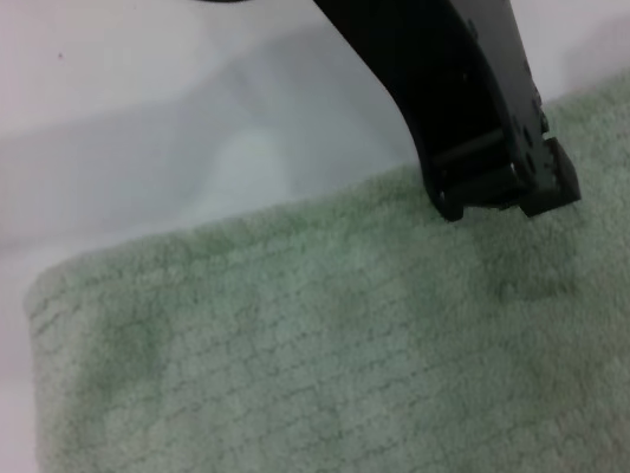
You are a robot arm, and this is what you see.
Q: Less than 750 mm from the camera: is that where the point at (46, 10) is?
A: yes
Q: Tell me: the point at (342, 170) or the point at (216, 332), which is nearer the camera? Answer in a sentence.
A: Of the two, the point at (342, 170) and the point at (216, 332), the one nearest the camera is the point at (216, 332).
Q: Camera distance of the point at (131, 97)? Give it in millimetres. Answer in a sentence.
A: Relative to the camera, the point at (131, 97) sits at a depth of 313 mm.
